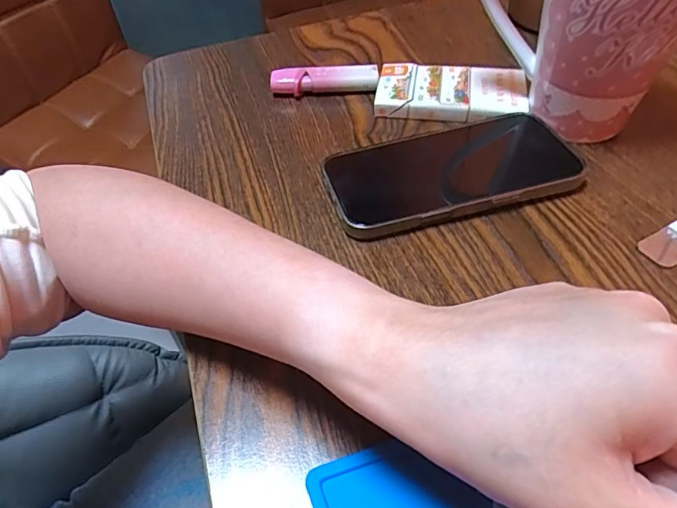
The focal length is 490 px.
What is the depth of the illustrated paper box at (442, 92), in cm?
36.1
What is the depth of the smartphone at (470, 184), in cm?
31.2
